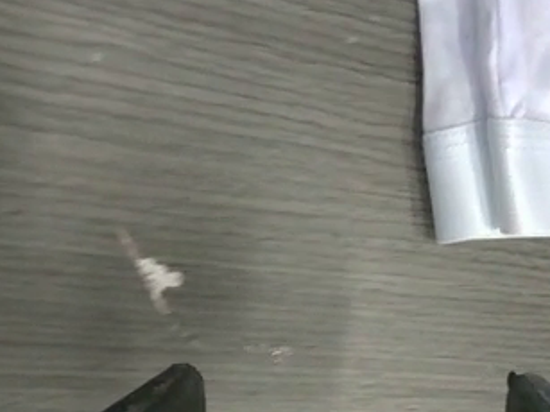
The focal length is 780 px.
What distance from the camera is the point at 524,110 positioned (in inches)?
8.10

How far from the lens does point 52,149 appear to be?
0.613 ft

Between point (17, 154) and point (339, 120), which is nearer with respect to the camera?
point (17, 154)

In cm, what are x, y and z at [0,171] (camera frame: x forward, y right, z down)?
(18.4, -6.1, -0.7)

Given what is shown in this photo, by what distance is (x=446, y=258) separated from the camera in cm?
22.0

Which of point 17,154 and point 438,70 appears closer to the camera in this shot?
point 17,154

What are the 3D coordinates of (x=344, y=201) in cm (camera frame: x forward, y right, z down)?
(21.0, 1.9, -0.1)

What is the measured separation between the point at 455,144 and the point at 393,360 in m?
0.064

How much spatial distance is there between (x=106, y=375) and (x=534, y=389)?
0.109 m

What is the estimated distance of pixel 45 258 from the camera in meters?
0.187

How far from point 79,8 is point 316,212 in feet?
0.244

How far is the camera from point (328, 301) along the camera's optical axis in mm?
210

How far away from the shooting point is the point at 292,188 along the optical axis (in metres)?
0.205

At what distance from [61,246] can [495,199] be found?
10.9 cm

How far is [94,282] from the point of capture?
0.191m

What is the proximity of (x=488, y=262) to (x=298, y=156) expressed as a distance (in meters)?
0.067

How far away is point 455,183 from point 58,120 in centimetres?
9.9

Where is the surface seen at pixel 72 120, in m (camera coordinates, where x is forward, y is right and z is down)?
(0.188, -0.046, -0.019)

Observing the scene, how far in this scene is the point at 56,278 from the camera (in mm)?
188

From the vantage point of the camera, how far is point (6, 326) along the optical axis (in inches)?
7.30
